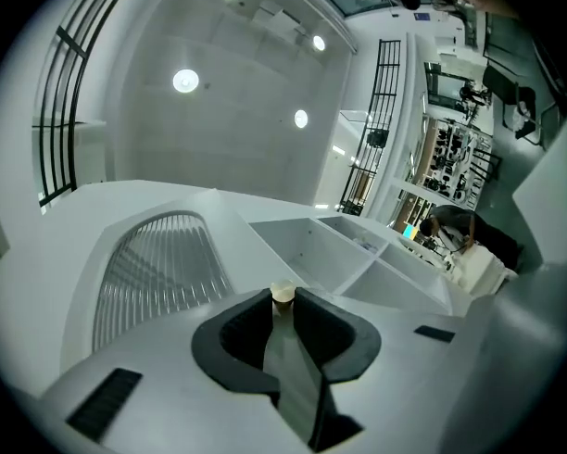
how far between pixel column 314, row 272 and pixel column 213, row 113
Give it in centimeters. 460.6 centimeters
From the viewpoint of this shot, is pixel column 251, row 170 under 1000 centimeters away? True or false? true
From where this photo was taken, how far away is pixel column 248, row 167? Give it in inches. 170.8 inches
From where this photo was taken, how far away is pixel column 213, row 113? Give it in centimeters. 297.4 centimeters
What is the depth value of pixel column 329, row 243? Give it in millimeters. 580 millimeters
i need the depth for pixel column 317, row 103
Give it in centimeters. 391.7 centimeters
